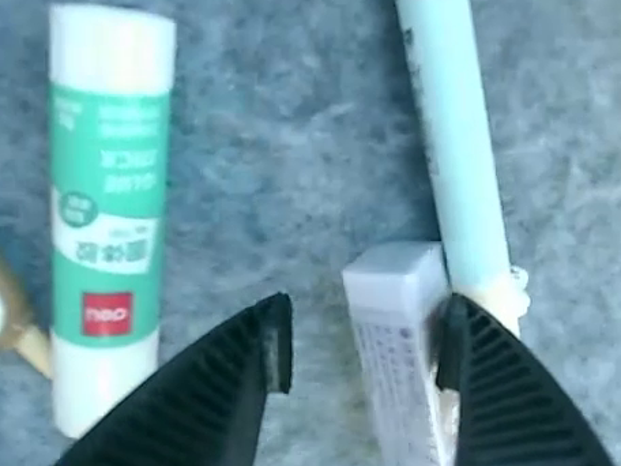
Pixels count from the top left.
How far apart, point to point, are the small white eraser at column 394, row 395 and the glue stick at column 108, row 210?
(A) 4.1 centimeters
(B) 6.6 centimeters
(B) 6.6 centimeters
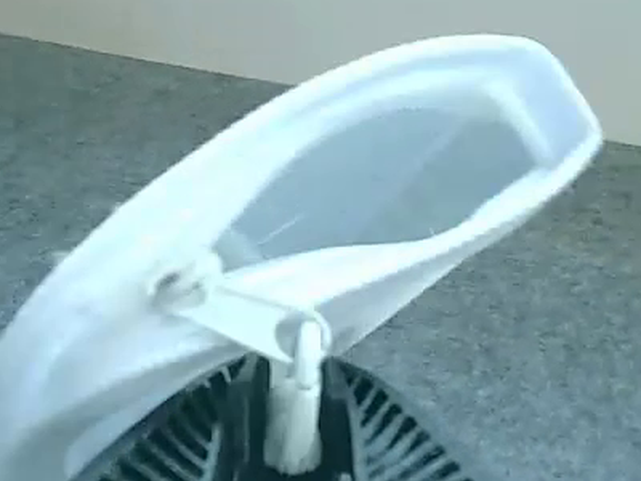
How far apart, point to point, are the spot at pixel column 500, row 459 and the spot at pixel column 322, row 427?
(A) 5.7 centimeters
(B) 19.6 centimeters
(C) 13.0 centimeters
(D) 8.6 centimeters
(B) 19.6 centimeters
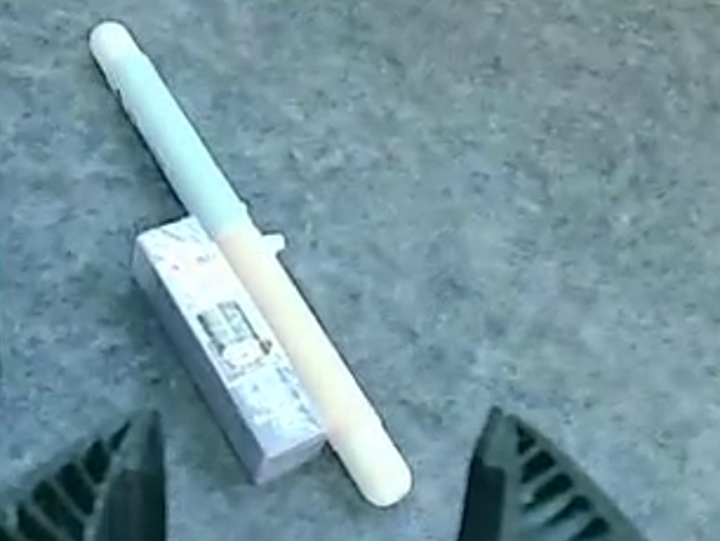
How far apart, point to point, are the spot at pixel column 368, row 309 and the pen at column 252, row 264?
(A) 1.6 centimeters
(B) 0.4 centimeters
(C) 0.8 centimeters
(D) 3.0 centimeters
(D) 3.0 centimeters
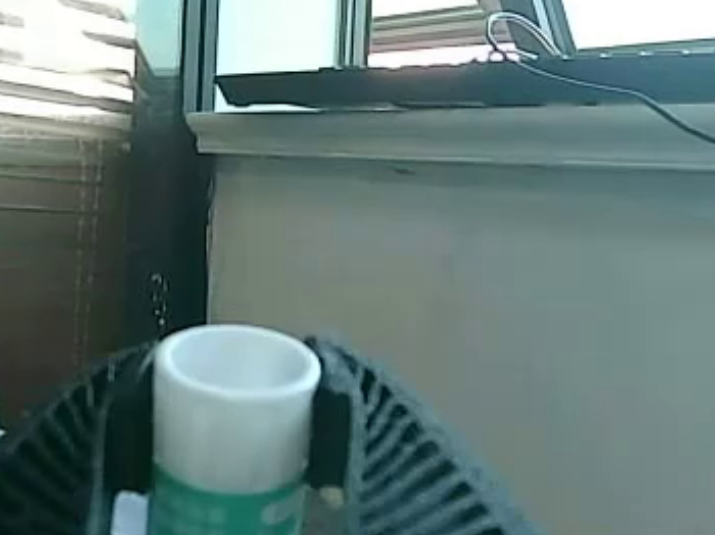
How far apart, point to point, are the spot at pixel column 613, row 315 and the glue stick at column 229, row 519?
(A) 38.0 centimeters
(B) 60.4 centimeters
(A) 38.0 centimeters
